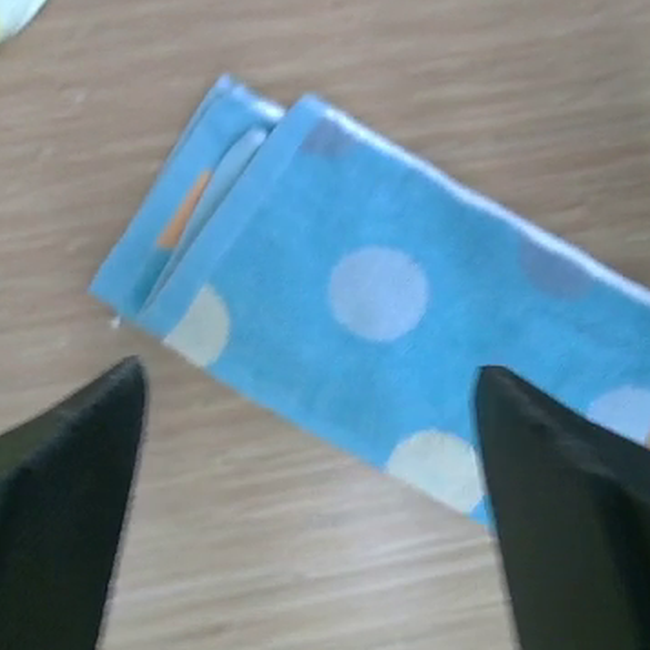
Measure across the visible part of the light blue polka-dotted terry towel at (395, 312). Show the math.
Actual size ≈ 13.4 cm
Opposite edges: (325, 438), (464, 190)
Size in pixels = √((464 − 325)² + (438 − 190)²) = 284 px
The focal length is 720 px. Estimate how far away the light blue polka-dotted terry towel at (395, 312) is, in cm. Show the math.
Distance from the camera = focal length × actual size ÷ size in pixels = 720 × 13.4 ÷ 284 = 34.0 cm
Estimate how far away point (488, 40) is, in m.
0.363
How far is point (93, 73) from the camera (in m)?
0.351
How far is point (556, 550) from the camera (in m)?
0.103
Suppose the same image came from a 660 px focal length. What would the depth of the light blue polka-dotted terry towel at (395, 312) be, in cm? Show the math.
Distance from the camera = focal length × actual size ÷ size in pixels = 660 × 13.4 ÷ 284 = 31.1 cm
